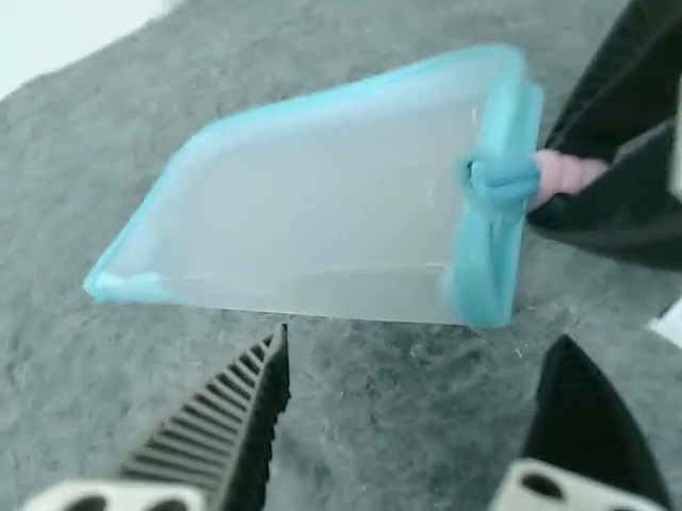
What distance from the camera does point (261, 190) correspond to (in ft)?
0.880

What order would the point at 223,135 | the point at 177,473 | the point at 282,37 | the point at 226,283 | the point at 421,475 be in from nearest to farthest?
the point at 177,473, the point at 421,475, the point at 226,283, the point at 223,135, the point at 282,37

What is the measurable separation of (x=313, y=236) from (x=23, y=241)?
0.203m

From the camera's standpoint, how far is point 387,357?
0.217 m

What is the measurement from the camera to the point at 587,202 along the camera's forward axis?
105 millimetres

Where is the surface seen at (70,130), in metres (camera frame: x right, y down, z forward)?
(-0.199, -0.094, 0.358)

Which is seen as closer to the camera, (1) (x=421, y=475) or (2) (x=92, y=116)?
(1) (x=421, y=475)

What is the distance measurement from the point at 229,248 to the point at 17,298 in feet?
0.467

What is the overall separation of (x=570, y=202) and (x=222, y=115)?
0.264m

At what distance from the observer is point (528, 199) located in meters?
0.118

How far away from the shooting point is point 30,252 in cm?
30.6

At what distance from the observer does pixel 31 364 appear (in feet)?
0.867

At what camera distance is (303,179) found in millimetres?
263

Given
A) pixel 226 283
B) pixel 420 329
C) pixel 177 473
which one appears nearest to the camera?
pixel 177 473

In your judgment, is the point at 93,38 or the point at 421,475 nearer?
the point at 421,475

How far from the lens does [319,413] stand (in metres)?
0.213

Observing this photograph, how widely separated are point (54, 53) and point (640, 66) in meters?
0.442

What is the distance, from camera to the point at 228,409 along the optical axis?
92mm

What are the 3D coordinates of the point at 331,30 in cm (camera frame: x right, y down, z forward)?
(-0.5, -16.2, 34.5)

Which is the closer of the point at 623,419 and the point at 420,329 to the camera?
the point at 623,419

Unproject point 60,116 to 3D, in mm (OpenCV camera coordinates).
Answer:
(-214, -108, 371)

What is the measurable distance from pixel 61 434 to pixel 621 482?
0.253 meters

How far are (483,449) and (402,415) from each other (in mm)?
34
